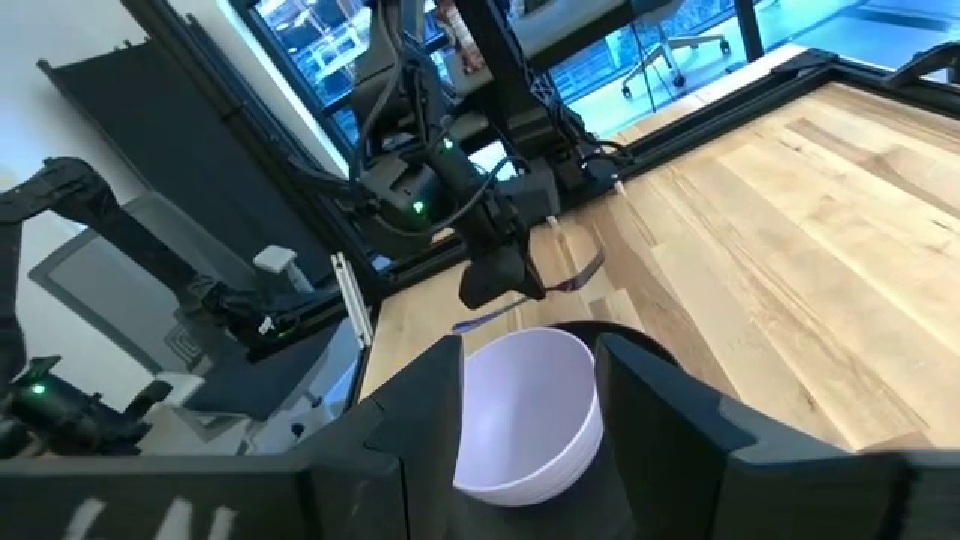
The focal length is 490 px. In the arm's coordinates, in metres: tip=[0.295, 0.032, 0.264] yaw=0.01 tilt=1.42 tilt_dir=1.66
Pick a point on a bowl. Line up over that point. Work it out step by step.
Bowl: pixel (524, 413)
Where the gripper would land: below the image
Offset right in the image ≈ -0.103 m
Offset up in the image ≈ 0.227 m
Image right, in the arm's axes = (cos(yaw), sin(yaw)) = (cos(0.01), sin(0.01)) = (1.000, 0.010)
Image up, in the arm's axes = (-sin(yaw), cos(yaw)) = (-0.010, 1.000)
Move = offset right · image right + offset up · image up = -0.103 · (1.000, 0.010) + 0.227 · (-0.010, 1.000) = (-0.105, 0.226) m
Target = tip + move = (0.295, 0.032) + (-0.105, 0.226) = (0.190, 0.258) m
Length of the move = √((-0.105)² + 0.226²) = 0.249 m
Lined up to begin with (within 0.02 m)? 0.249 ≥ 0.02, so no
